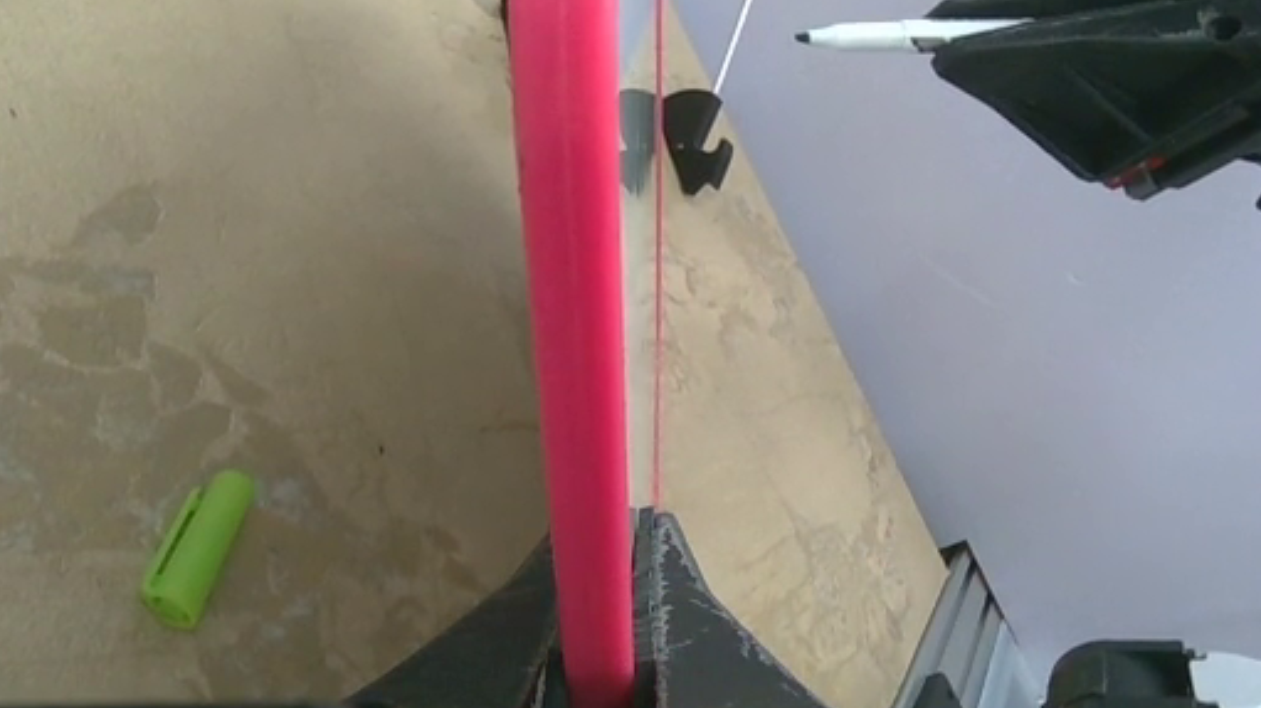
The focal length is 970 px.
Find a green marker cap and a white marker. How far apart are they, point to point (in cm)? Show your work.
Green marker cap: at (183, 573), depth ~ 22.8 cm
White marker: at (924, 35), depth ~ 29.1 cm
Gap in the image plane ~ 24.5 cm
Depth gap = 29.1 - 22.8 = 6.3 cm
Straight-line distance = sqrt(gap in the image plane**2 + depth gap**2) = sqrt(24.5**2 + 6.3**2) = 25.3 cm
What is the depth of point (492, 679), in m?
0.08
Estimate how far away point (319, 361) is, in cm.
30.2
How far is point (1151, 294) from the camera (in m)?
0.69
